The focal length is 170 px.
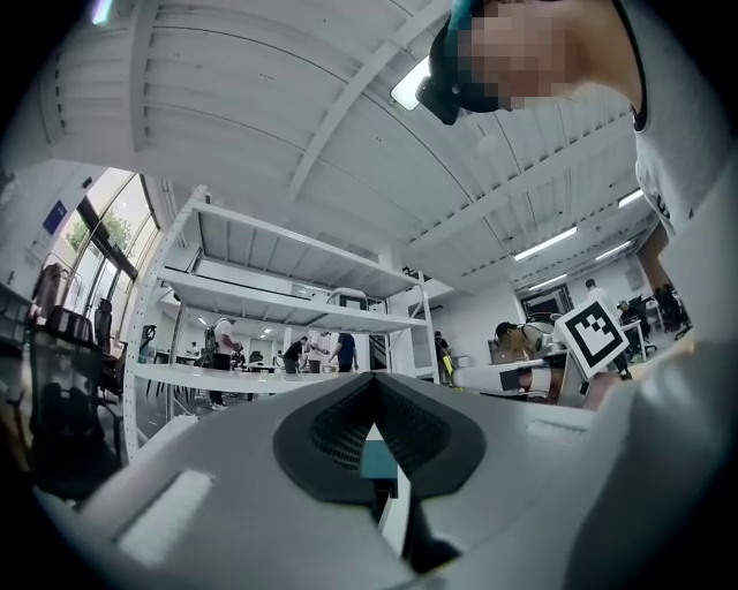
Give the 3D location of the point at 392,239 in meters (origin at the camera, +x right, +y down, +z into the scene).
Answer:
(0.325, -0.799, 2.536)

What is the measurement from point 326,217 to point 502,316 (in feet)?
16.18

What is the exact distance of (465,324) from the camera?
4.65 meters

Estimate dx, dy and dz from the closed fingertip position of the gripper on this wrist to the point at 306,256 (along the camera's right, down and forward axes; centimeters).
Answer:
(-47.1, -31.0, 107.7)

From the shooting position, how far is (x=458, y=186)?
171.9 cm

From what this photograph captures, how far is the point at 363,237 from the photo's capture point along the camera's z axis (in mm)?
2184

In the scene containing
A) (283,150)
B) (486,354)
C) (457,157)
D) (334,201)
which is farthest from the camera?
(486,354)

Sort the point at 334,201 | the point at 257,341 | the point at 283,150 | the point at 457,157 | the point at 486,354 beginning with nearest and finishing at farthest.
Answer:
the point at 283,150, the point at 457,157, the point at 334,201, the point at 486,354, the point at 257,341

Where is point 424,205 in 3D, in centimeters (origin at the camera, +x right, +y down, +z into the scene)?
(68.0, -109.3, 201.0)

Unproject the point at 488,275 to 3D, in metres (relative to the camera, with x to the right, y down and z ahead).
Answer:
(2.993, -0.413, 3.942)

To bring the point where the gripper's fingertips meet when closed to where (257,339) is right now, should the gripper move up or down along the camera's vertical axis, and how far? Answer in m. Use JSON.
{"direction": "down", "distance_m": 1.757}

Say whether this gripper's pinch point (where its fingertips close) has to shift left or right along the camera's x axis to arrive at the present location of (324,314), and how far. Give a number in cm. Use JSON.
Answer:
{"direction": "left", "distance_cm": 31.1}

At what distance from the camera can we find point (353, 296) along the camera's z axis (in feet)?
4.33

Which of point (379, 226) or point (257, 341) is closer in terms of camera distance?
point (379, 226)

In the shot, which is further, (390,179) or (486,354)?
(486,354)

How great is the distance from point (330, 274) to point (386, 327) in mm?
695

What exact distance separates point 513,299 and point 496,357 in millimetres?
1689

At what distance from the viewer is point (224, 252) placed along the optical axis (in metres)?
1.04

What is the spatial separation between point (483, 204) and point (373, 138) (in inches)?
62.21

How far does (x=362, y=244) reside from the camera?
2283 mm

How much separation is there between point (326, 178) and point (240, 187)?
0.94m

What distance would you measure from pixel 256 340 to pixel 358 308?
6435 mm

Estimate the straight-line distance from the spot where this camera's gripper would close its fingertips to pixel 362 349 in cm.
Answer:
389.3

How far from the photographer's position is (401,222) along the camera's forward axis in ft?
7.48

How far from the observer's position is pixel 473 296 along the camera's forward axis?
15.465 ft

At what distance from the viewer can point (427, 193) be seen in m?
1.83

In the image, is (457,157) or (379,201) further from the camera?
(379,201)
